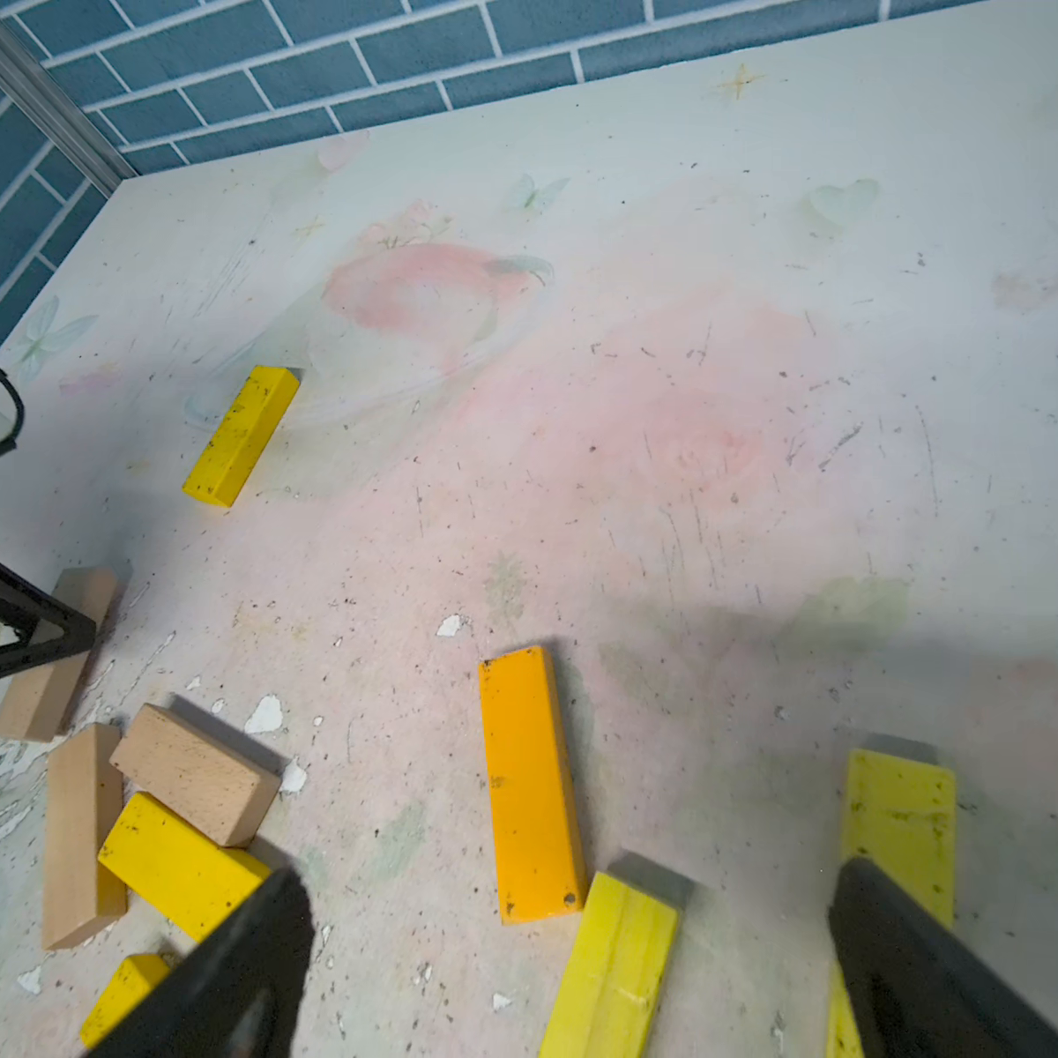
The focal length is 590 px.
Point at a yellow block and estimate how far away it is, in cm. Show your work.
Position in the image: (618, 963)
Endpoints: (572, 953), (662, 981)
Size in pixels = √((662 − 572)² + (981 − 953)²) = 94 px
Physical size ≈ 2.9 cm
Depth = focal length × physical size / size in pixels = 590 × 2.9 / 94 = 18.2 cm
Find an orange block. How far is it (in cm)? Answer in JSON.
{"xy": [529, 787], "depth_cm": 22.1}
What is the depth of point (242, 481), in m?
0.368
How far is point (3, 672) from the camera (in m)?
0.290
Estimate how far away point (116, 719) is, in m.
0.320
